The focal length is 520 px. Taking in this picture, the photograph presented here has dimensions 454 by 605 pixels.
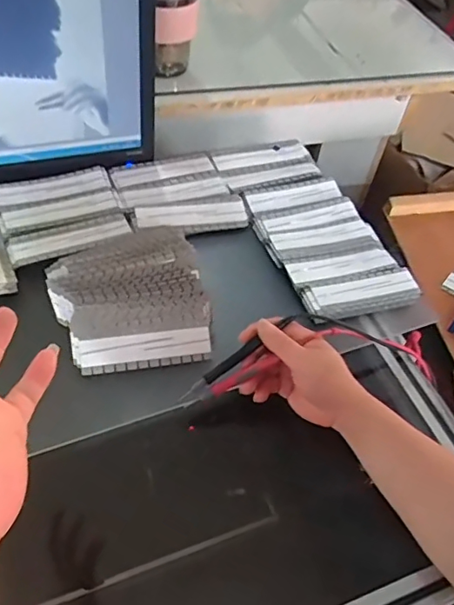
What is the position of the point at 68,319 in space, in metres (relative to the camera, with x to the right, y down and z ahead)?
(-0.155, 0.017, 0.510)

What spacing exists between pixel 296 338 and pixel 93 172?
1.124ft

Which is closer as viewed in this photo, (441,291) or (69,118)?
(69,118)

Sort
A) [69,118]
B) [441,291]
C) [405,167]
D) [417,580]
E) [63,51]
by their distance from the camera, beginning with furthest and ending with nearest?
[405,167] → [441,291] → [69,118] → [63,51] → [417,580]

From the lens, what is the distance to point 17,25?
0.512m

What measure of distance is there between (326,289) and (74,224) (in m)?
0.294

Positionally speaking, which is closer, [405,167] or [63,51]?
[63,51]

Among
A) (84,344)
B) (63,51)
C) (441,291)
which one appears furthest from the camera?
(441,291)

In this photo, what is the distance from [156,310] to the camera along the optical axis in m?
0.505

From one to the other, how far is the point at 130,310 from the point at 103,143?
25.4cm

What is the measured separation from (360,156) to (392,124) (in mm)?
80

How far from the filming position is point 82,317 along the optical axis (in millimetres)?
496

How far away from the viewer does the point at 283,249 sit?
24.01 inches

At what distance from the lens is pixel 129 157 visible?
67.1 centimetres

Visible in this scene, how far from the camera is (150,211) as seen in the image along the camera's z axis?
62.1 centimetres

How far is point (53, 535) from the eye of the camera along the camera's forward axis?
56.6 cm

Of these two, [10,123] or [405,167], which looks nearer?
[10,123]

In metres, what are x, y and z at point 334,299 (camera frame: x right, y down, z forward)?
(0.118, -0.003, 0.576)

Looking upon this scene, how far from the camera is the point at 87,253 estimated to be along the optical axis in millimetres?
553

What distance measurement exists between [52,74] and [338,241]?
363 mm

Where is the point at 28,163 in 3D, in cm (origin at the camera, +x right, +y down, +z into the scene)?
(-23.6, -16.4, 63.0)

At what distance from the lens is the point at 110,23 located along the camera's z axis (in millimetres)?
540

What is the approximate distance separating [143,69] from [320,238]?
0.897ft
